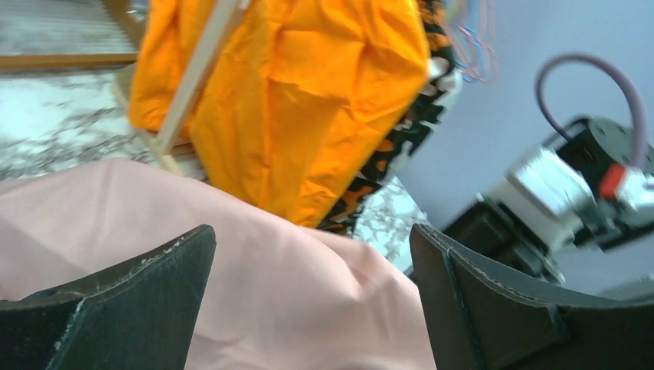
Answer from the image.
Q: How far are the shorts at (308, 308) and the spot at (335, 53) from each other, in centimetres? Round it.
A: 21 centimetres.
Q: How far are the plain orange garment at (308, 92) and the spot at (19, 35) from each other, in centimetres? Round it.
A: 48 centimetres.
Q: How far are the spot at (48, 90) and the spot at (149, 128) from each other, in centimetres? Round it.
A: 15 centimetres.
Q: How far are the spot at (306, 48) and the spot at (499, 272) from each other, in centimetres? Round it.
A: 27 centimetres.
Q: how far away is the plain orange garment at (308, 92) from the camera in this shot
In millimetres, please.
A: 308 millimetres.
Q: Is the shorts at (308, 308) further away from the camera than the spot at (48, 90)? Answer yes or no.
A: No.
